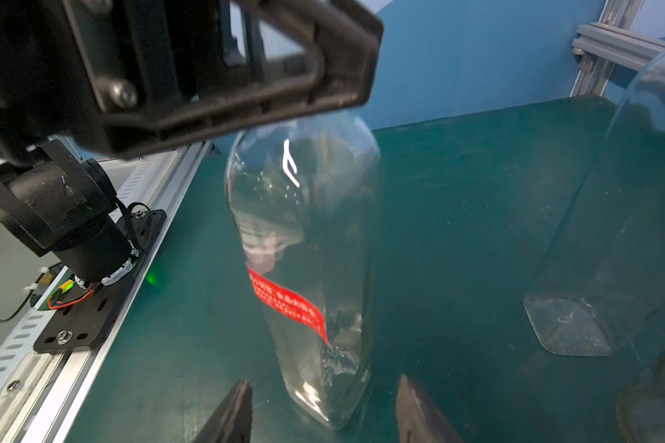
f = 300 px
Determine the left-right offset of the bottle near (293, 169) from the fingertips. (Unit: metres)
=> Best guess: 0.010 m left.
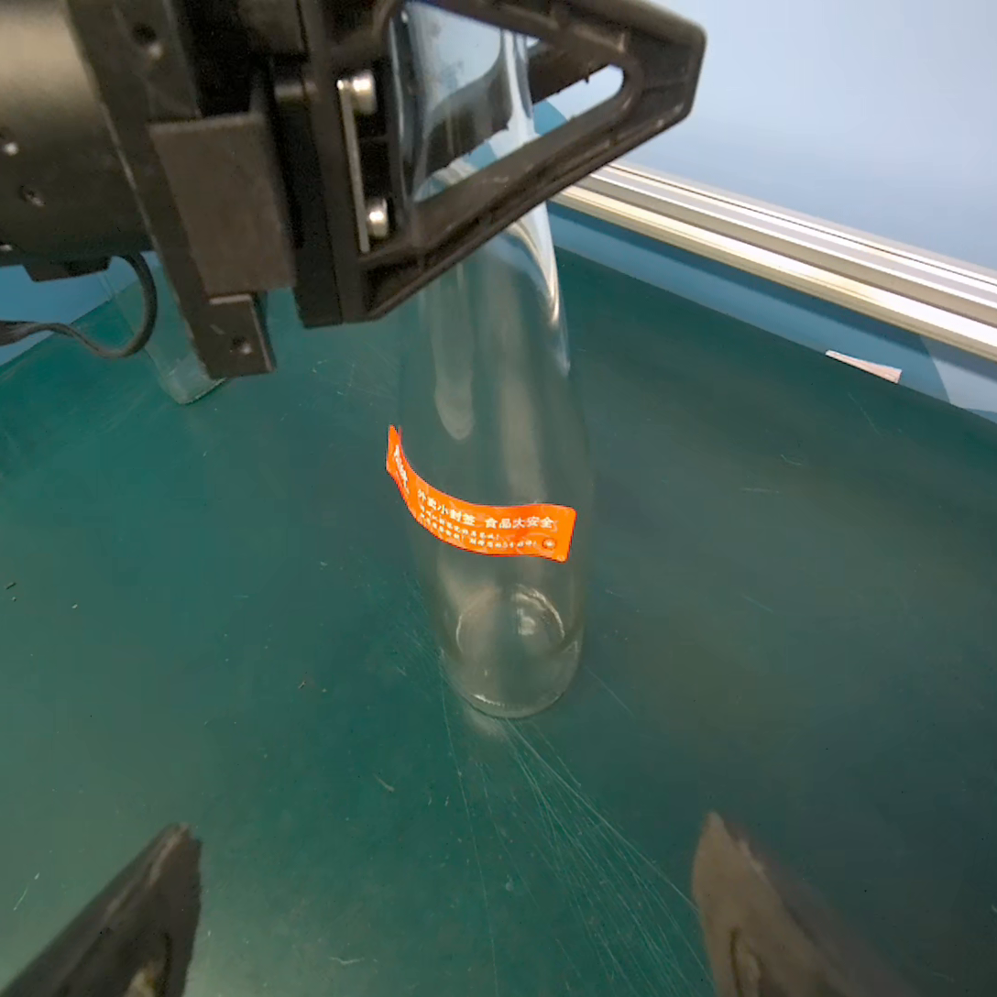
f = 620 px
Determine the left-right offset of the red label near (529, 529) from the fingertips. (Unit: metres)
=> Best guess: 0.033 m right.
